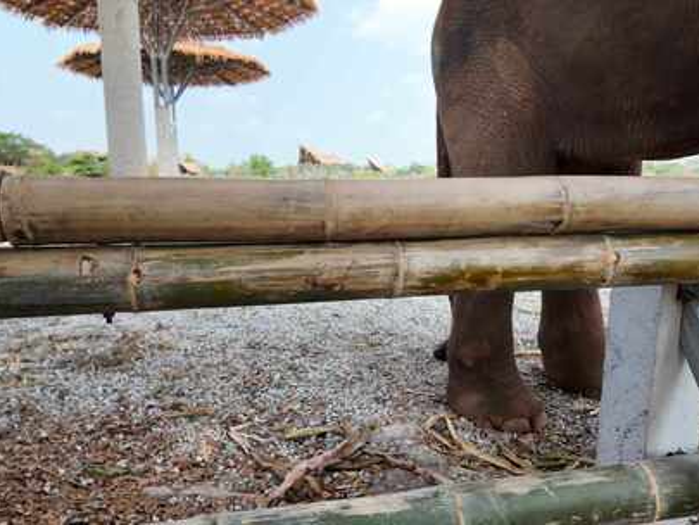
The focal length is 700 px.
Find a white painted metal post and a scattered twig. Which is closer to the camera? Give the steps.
White painted metal post: at (646, 380), depth ≈ 153.0 cm
Scattered twig: at (320, 463), depth ≈ 179.7 cm
Comparison: 153.0 < 179.7
Answer: white painted metal post
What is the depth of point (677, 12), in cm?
165.6
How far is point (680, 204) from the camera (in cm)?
126.1
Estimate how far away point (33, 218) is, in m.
1.095
